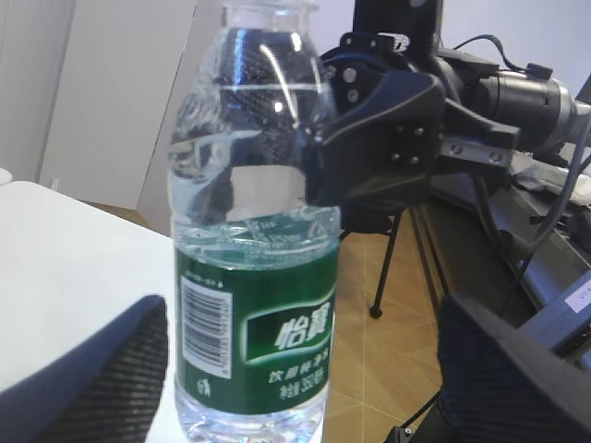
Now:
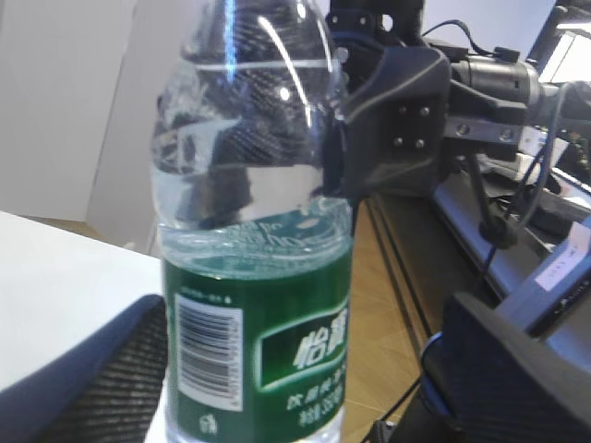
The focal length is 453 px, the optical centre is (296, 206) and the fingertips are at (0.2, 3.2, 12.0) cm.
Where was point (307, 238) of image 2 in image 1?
[295, 237]
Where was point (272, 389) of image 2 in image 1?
[256, 364]
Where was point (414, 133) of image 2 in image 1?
[409, 150]
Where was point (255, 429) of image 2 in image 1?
[239, 397]
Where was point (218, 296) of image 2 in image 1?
[213, 281]
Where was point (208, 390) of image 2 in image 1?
[204, 359]
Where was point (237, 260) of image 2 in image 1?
[232, 252]
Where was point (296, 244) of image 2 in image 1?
[284, 242]
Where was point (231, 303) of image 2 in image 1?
[223, 287]
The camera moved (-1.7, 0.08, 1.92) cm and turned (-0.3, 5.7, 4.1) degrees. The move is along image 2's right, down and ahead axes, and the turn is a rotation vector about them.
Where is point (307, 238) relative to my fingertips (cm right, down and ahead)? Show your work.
Same point in image 1: (295, 237)
Lens distortion: small
Without the rotation = (295, 237) rotated by (0.3, -5.7, -4.1) degrees = (252, 236)
Disparity in x = 252 - 307 = -55 px
Pixels from centre = 252 - 296 = -44 px
Depth = (focal length · move right - pixels from centre · move ahead) / disparity = (453 · (-1.7) - (-44) · 1.92) / (-55) = (-770.1 - (-84.48)) / (-55) = -685.62 / (-55) = 12.5 cm
Right of the camera = (x - centre x) · depth / focal length = (307 - 296) · 12.5 / 453 = 0.3 cm
Down from the camera = (y - centre y) · depth / focal length = (238 - 206) · 12.5 / 453 = 0.9 cm
Offset = (right, down, depth) - fingertips = (0.3, 0.9, 12.5) - (0.2, 3.2, 12.0) = (0.1, -2.3, 0.5) cm
Would closing now pinch that exact spot? no
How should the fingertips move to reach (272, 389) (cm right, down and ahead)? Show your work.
Same point in image 1: (256, 364)
Lens distortion: small
Without the rotation = (256, 364) rotated by (0.3, -5.7, -4.1) degrees = (222, 367)
Disparity in x = 222 - 272 = -50 px
Pixels from centre = 222 - 296 = -74 px
Depth = (focal length · move right - pixels from centre · move ahead) / disparity = (453 · (-1.7) - (-74) · 1.92) / (-50) = (-770.1 - (-142.08)) / (-50) = -628.02 / (-50) = 12.6 cm
Right of the camera = (x - centre x) · depth / focal length = (272 - 296) · 12.6 / 453 = -0.7 cm
Down from the camera = (y - centre y) · depth / focal length = (389 - 206) · 12.6 / 453 = 5.1 cm
Offset = (right, down, depth) - fingertips = (-0.7, 5.1, 12.6) - (0.2, 3.2, 12.0) = (-0.9, 1.9, 0.6) cm
Would closing now pinch that exact spot? no
